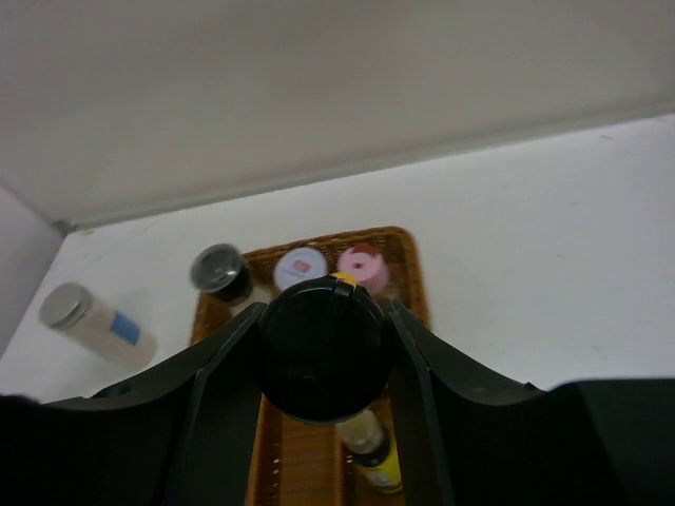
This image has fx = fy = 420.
**Could you tell me whether the round black lid at <324, 346> would fit into a gap 60 mm wide? (Y/N)**
Y

**Where along the depth axis is the round black lid at <324, 346>, counting from the camera? Use millimetres. Leave out the unit.**
115

